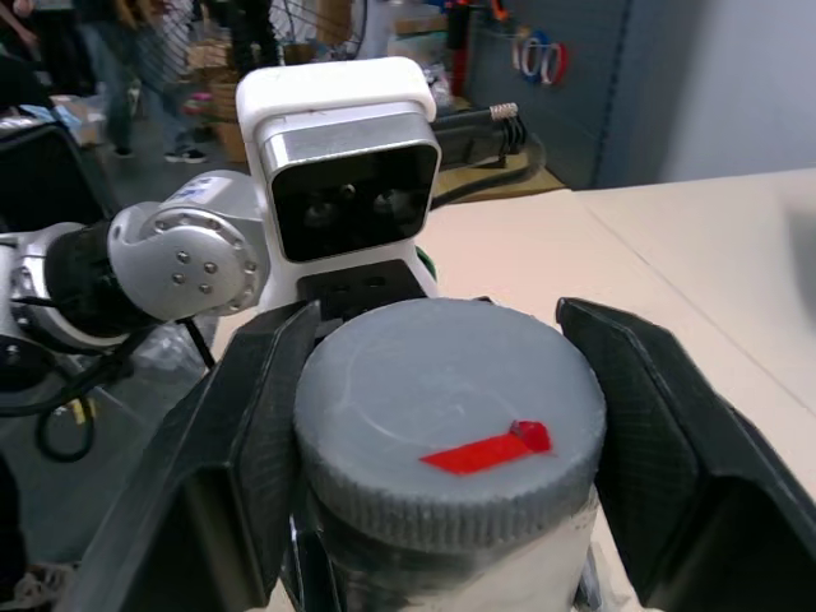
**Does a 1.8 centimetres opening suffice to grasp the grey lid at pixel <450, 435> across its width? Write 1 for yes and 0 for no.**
0

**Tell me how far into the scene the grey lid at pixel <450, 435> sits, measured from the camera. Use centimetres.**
6.9

